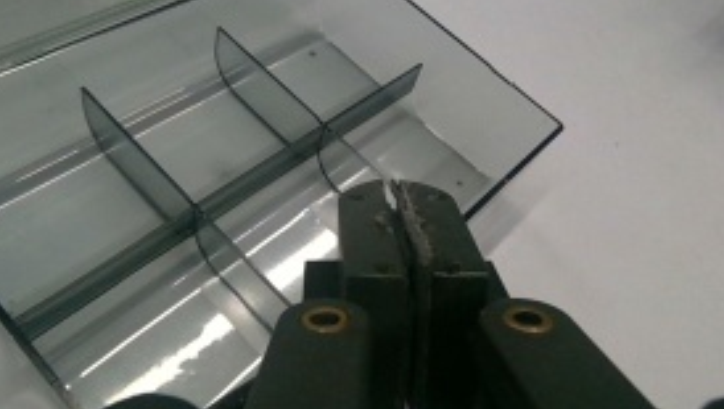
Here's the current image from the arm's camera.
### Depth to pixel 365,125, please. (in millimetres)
Looks like 249 mm.

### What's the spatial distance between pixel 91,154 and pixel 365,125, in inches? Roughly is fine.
Just about 4 in.

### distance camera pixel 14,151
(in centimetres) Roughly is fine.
It's roughly 18 cm from the lens.

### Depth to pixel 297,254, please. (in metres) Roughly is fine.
Maybe 0.20 m.

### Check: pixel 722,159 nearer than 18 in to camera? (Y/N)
Y

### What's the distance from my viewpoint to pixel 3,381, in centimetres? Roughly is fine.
About 16 cm.

